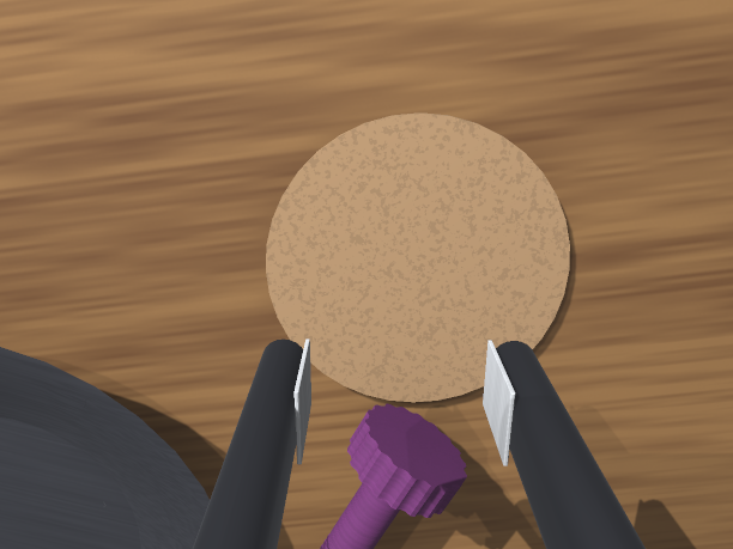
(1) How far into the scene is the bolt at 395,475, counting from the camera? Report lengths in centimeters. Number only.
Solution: 18
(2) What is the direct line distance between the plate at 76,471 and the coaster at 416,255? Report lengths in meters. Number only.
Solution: 0.15
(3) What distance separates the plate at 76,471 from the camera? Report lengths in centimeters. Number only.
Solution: 22
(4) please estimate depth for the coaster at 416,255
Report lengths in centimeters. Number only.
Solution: 19
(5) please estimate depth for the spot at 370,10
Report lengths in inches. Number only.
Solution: 7
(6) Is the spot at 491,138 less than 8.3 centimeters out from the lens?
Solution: No
